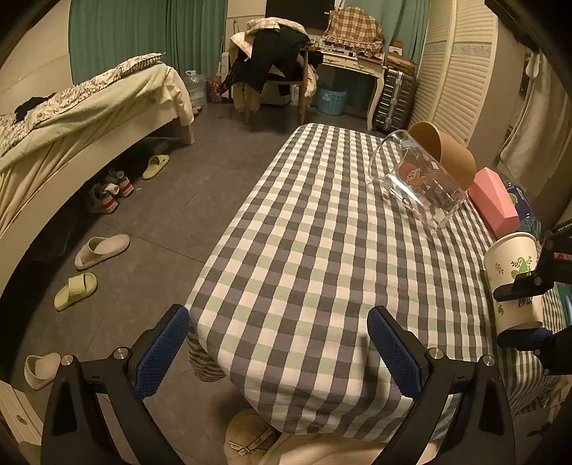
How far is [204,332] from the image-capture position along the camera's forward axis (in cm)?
11.8

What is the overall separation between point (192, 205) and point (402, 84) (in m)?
2.041

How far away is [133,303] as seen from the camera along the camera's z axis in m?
0.614

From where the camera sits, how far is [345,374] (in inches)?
4.14

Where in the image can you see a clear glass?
[414,182]

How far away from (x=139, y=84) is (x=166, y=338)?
116.4cm

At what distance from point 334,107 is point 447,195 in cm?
231.2

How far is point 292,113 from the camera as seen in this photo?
1899 mm

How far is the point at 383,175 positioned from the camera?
0.658 feet

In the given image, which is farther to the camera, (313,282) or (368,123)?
(368,123)

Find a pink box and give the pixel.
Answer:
[493,203]

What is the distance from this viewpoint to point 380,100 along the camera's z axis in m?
1.583

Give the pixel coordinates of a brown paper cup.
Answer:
[454,157]

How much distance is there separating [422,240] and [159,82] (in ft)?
4.106

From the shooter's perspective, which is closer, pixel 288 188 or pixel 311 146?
pixel 288 188

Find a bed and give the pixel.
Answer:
(71, 118)

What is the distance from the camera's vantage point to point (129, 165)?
3.856 ft

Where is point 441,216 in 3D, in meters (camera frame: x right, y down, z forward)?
(0.153, -0.027, 0.162)

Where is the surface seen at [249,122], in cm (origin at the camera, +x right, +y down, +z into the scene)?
(-23.8, -101.7, 161.3)

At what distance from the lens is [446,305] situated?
0.133 m

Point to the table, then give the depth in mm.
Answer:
[303, 250], 161 mm

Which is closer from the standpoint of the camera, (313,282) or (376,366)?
(376,366)
